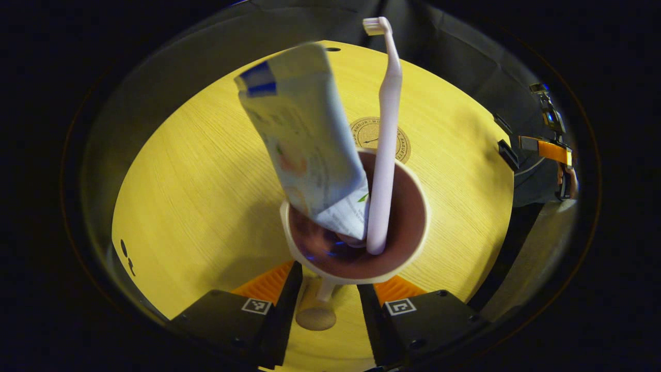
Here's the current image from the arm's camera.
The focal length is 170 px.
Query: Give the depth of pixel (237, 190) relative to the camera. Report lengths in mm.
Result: around 169 millimetres
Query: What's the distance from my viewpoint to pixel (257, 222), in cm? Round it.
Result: around 16 centimetres
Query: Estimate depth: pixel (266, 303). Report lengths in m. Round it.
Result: around 0.06 metres
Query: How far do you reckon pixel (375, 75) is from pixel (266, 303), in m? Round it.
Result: around 0.41 metres
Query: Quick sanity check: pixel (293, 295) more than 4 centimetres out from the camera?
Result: yep
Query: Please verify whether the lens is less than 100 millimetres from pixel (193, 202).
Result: nope
